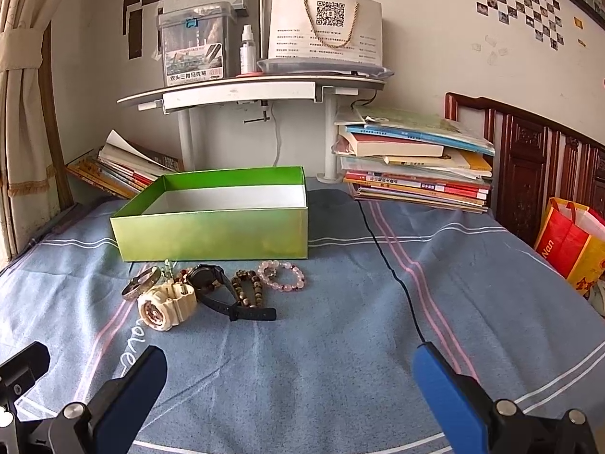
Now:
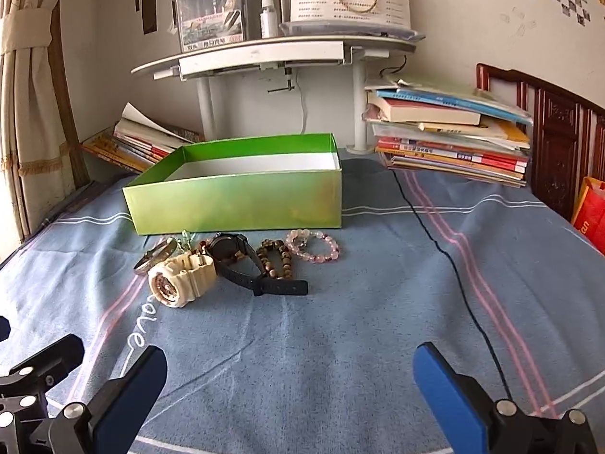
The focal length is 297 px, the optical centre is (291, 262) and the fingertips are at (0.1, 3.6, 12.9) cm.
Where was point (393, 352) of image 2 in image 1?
[349, 369]
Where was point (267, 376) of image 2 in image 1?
[241, 390]
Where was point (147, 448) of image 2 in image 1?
[143, 450]
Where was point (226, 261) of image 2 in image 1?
[204, 290]
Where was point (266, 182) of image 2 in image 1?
[240, 217]
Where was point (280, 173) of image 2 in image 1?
[252, 210]
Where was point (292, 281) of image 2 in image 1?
[262, 309]
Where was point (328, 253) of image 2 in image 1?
[295, 283]
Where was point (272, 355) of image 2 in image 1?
[246, 372]
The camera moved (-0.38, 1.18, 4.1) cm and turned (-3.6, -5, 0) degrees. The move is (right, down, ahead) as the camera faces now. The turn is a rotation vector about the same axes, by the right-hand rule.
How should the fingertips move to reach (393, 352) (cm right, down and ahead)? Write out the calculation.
In image 1: (349, 369)
Lens distortion: too large to triangulate
Depth by eye ≈ 19.8 cm
Right of the camera ≈ 7.4 cm
Down from the camera ≈ 6.5 cm
Offset = (right, down, depth) - fingertips = (7.4, 6.5, 19.8) - (0.1, 3.6, 12.9) = (7.3, 2.9, 6.9) cm
Between the fingers? no
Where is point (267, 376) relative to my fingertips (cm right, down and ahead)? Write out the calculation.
In image 1: (241, 390)
Lens distortion: too large to triangulate
Depth by eye ≈ 19.2 cm
Right of the camera ≈ -1.7 cm
Down from the camera ≈ 7.8 cm
Offset = (right, down, depth) - fingertips = (-1.7, 7.8, 19.2) - (0.1, 3.6, 12.9) = (-1.8, 4.2, 6.3) cm
Between the fingers? no
